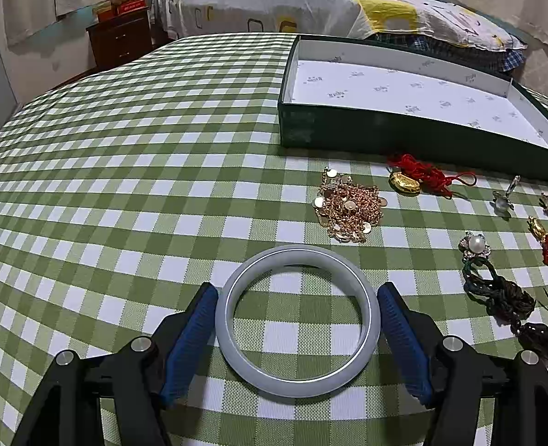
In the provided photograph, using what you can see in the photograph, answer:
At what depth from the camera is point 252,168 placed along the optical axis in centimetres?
18.8

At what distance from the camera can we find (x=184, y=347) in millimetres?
79

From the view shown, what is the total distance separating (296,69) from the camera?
294mm

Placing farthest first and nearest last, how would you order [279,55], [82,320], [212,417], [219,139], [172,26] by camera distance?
[172,26], [279,55], [219,139], [82,320], [212,417]

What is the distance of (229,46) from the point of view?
44.7cm

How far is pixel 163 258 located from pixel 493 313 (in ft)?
0.594

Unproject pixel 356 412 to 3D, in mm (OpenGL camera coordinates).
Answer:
(32, -77, -93)

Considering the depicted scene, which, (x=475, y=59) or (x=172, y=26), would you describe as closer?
(x=475, y=59)

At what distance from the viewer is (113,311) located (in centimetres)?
12.4

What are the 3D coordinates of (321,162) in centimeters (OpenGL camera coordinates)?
(3.2, 4.2, -19.1)

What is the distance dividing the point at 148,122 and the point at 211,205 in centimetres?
13.6

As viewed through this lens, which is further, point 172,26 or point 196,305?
point 172,26

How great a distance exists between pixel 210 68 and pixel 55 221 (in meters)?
0.259

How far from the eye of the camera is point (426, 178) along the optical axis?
0.167 meters

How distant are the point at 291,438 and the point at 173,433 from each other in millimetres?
48

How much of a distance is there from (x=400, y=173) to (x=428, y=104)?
146 mm

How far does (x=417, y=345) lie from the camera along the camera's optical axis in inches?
2.79

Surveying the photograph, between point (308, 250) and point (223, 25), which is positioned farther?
point (223, 25)

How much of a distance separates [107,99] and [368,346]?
14.58 inches

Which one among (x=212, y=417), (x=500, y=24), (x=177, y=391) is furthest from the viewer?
(x=500, y=24)

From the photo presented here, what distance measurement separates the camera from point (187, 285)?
5.29 inches

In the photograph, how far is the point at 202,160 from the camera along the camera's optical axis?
0.196 m

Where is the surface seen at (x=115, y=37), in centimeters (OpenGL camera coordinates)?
(-116.3, 128.6, -145.8)
